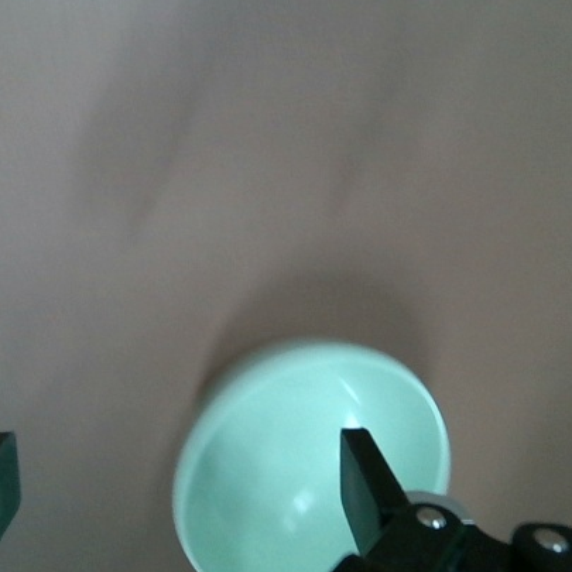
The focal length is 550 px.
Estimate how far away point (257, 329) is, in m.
0.29
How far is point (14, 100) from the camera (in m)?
0.24
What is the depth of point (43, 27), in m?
0.24
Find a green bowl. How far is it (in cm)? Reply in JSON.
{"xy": [257, 479], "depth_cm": 27.0}
